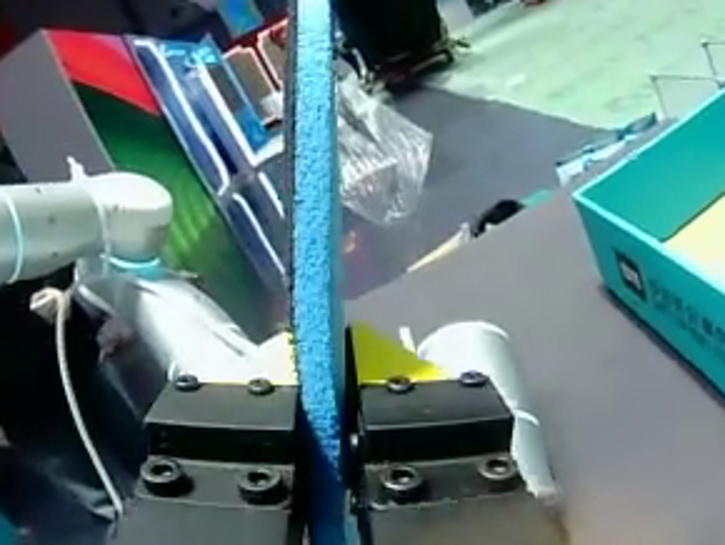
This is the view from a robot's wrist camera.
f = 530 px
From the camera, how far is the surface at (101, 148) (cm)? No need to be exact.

462 cm

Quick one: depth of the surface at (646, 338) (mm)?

535 mm

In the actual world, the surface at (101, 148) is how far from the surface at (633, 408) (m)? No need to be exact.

5.17 m

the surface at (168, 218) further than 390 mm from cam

yes

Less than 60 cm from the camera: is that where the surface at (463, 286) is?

no

